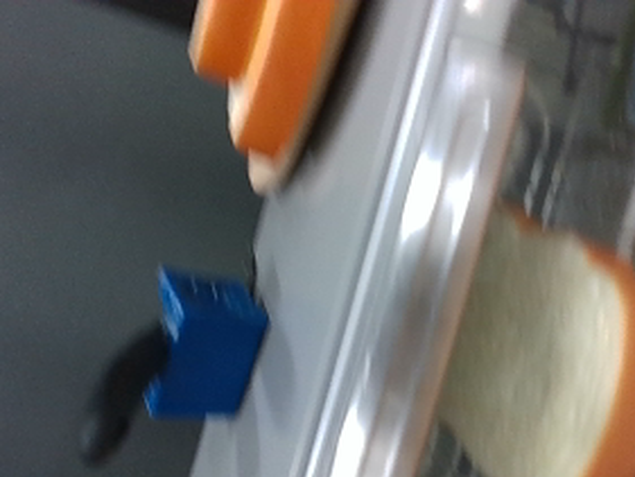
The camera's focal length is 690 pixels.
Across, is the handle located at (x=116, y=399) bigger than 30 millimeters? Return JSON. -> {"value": false}
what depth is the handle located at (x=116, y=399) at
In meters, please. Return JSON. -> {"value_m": 0.236}
